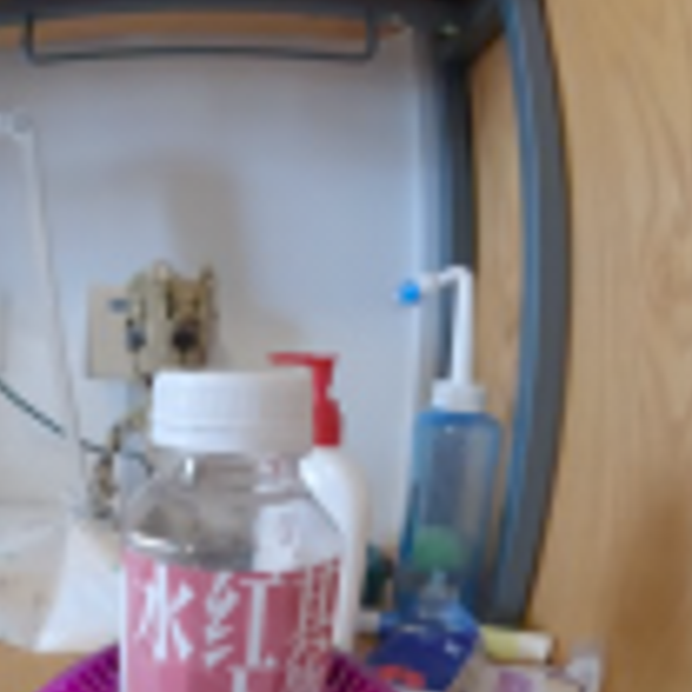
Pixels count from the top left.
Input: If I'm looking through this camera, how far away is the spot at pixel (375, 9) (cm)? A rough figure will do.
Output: 43 centimetres
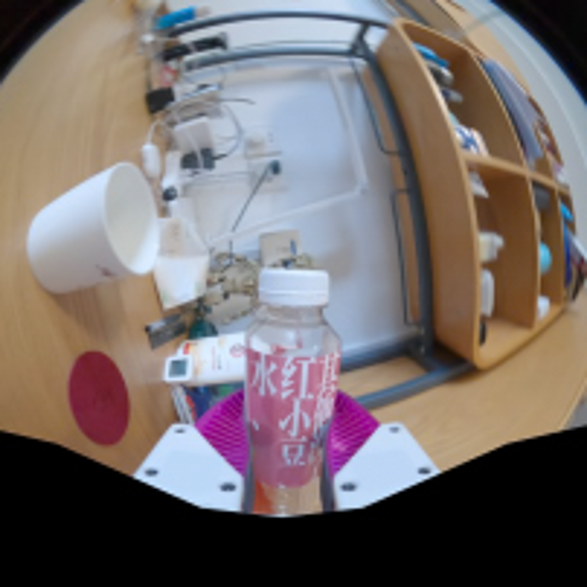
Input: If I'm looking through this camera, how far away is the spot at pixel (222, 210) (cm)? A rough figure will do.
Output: 53 centimetres
